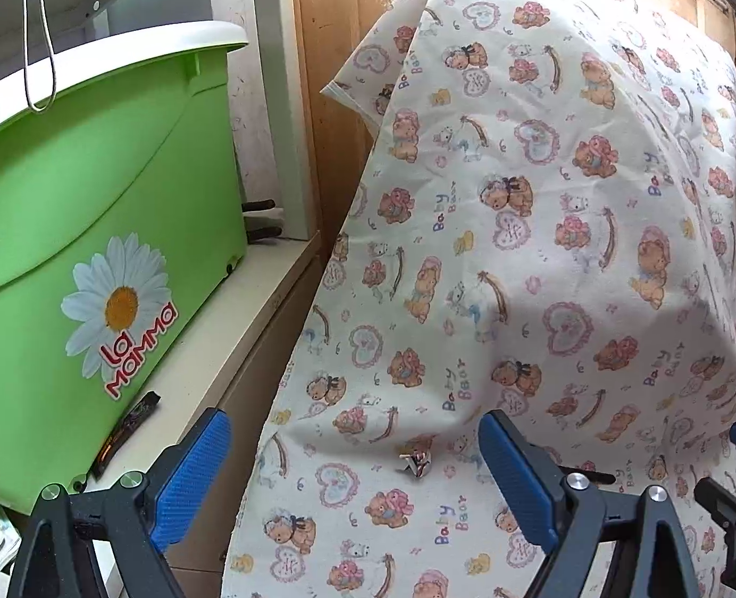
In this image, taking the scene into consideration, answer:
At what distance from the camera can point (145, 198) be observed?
0.648ft

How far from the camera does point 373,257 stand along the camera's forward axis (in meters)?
0.283

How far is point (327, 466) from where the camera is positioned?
22.4cm

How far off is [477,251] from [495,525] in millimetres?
197

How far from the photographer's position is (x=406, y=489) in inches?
8.27

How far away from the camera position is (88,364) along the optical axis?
16.9 cm

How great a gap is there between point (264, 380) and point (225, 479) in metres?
0.125

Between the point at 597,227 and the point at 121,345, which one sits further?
the point at 121,345

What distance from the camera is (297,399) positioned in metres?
0.271

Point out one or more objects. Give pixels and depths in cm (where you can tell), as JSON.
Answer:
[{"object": "green tub", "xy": [62, 242]}, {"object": "thin dark wrapper", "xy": [128, 423], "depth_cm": 20.7}, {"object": "pale ledge", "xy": [227, 338], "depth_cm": 29.3}]

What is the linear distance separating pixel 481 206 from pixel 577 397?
0.151 metres

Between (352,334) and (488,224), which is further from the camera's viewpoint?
(352,334)

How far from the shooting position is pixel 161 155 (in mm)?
199

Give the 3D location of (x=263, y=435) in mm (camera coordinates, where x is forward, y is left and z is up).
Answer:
(248, 88, -114)

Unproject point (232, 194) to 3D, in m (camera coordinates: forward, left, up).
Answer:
(0.322, 0.146, 0.115)

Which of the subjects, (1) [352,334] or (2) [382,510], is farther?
(1) [352,334]

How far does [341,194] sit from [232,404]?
38.2 cm

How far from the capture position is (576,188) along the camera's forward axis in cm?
17.5
